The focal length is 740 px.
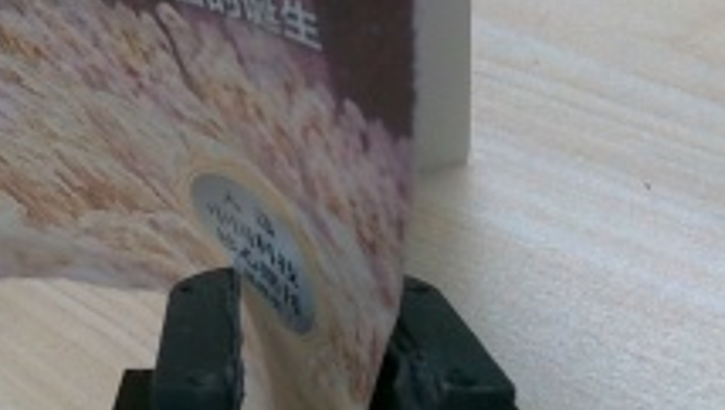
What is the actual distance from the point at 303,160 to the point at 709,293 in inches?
3.30

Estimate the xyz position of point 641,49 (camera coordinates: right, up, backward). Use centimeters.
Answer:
(5.2, 2.9, -15.6)

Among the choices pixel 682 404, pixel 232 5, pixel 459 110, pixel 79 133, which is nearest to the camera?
pixel 232 5

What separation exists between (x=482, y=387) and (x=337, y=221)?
2.1 centimetres

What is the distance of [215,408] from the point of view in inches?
2.67

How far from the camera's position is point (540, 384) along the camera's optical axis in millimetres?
117

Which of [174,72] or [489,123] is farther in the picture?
[489,123]

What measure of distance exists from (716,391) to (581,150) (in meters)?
0.05

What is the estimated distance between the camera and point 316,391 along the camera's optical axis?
0.285 ft

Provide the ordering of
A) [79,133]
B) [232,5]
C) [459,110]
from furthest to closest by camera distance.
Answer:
[459,110], [79,133], [232,5]

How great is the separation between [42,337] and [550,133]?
0.10 m

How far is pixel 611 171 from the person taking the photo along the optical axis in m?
0.14

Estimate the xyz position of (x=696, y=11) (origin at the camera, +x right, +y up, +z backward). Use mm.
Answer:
(63, 37, -160)

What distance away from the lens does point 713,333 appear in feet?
0.39

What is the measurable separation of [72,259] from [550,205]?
86 millimetres

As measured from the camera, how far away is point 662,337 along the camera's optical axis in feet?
0.40

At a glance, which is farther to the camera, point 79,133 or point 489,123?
point 489,123

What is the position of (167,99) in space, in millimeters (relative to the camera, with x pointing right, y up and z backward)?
(-21, 11, -79)

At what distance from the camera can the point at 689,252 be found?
0.422 ft

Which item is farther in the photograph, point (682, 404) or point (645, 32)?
point (645, 32)

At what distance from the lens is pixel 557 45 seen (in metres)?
0.16

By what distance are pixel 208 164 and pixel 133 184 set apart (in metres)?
0.02

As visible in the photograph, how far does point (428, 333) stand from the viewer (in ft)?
0.27
